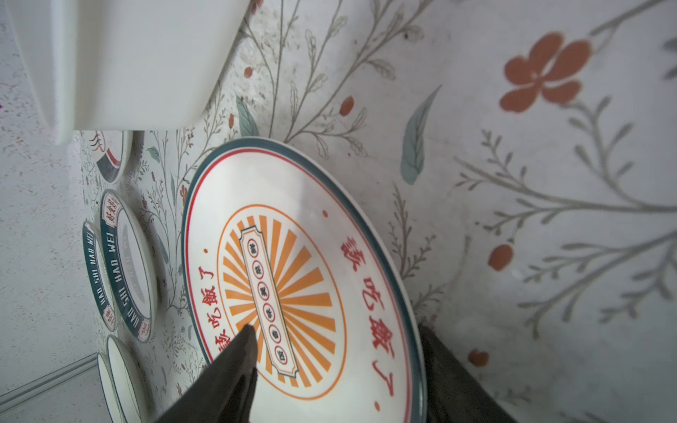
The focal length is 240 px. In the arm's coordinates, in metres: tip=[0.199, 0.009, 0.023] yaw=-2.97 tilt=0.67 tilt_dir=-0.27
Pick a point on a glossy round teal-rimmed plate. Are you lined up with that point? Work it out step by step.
Glossy round teal-rimmed plate: pixel (290, 269)
Going straight down, the gripper lands at: (354, 323)
Error right in the picture ≈ -0.040 m
Error up in the picture ≈ 0.013 m
Picture right, in the arm's axes = (cos(yaw), sin(yaw)) = (cos(-2.97), sin(-2.97)) = (-0.985, -0.171)
Picture up, in the arm's axes = (-sin(yaw), cos(yaw)) = (0.171, -0.985)
Move = error right * picture right + error up * picture up = -0.040 * (-0.985, -0.171) + 0.013 * (0.171, -0.985) = (0.042, -0.006) m
Goal = tip + move = (0.199, 0.009) + (0.042, -0.006) = (0.241, 0.003) m
Length of the move = sqrt(0.042^2 + (-0.006)^2) = 0.042 m
Lined up (within 0.02 m)? 0.042 >= 0.02, so no
